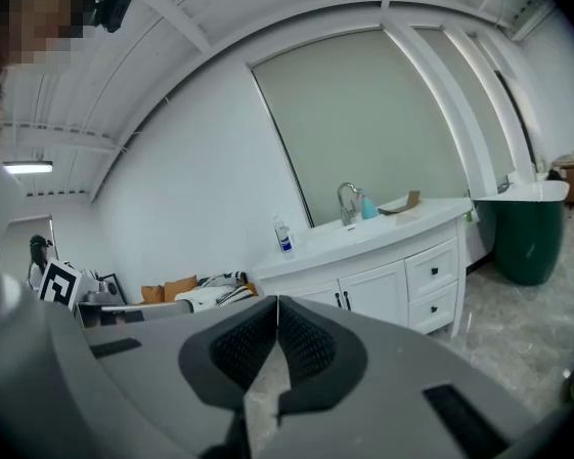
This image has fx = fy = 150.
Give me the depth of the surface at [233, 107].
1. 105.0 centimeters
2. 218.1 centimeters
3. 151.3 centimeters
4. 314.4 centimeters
1.
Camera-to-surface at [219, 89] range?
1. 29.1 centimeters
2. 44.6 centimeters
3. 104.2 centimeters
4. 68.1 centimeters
3.
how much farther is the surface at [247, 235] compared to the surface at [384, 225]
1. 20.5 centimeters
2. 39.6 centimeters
2.
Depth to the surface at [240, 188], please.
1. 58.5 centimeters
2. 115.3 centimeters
2.
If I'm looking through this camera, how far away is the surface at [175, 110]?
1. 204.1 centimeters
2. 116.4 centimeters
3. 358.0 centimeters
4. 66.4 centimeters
2.
